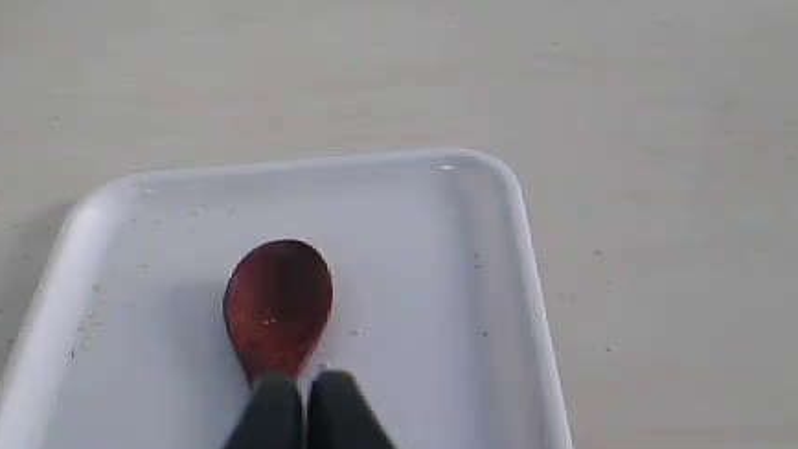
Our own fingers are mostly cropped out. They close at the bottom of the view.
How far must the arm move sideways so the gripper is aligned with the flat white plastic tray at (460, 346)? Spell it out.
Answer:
Right: six centimetres
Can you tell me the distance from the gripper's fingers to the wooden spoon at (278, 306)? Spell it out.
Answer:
Twenty-one centimetres
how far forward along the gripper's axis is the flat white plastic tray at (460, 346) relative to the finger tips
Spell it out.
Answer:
Eighteen centimetres
